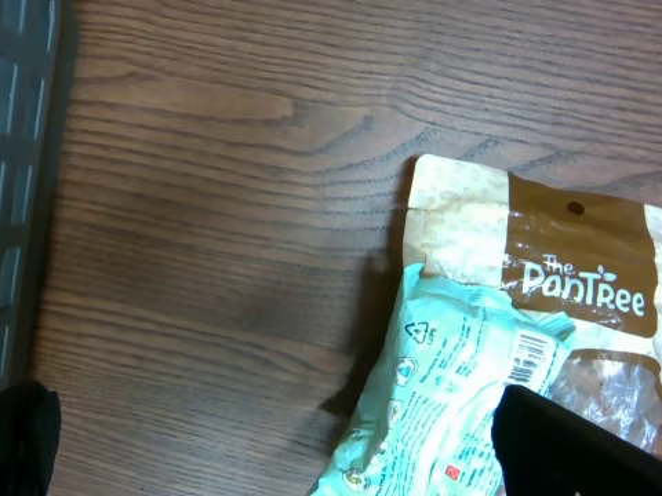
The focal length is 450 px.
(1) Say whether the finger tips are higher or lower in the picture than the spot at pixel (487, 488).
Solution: higher
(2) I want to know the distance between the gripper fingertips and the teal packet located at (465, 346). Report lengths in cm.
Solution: about 11.7 centimetres
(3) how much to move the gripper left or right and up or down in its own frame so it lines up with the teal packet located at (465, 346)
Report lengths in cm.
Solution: 8.1 centimetres to the right and 4.2 centimetres down
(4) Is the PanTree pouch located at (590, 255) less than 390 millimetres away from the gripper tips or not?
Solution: yes
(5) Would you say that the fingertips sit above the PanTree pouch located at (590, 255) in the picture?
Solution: no
